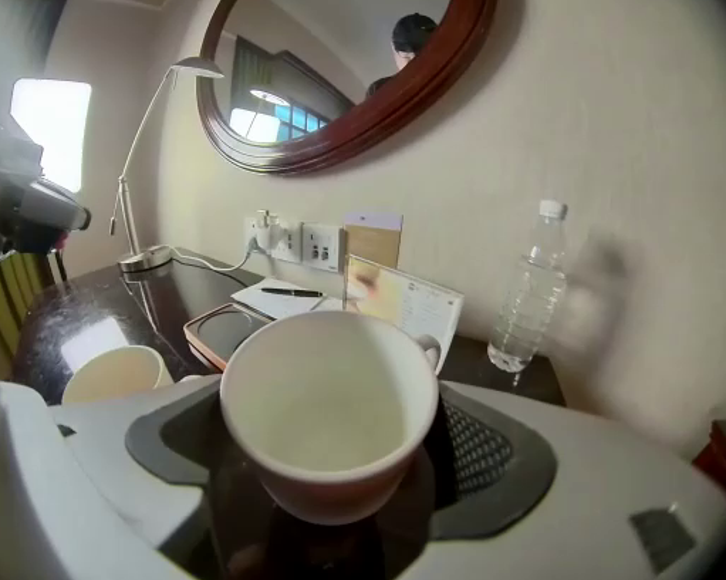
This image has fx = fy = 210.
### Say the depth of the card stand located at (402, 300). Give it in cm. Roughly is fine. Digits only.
27

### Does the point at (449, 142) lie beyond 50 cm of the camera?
no

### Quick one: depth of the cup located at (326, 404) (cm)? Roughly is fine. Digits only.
11

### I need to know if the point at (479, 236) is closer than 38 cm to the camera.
yes

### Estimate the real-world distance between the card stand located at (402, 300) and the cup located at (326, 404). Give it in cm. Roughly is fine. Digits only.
18

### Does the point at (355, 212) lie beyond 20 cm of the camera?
yes

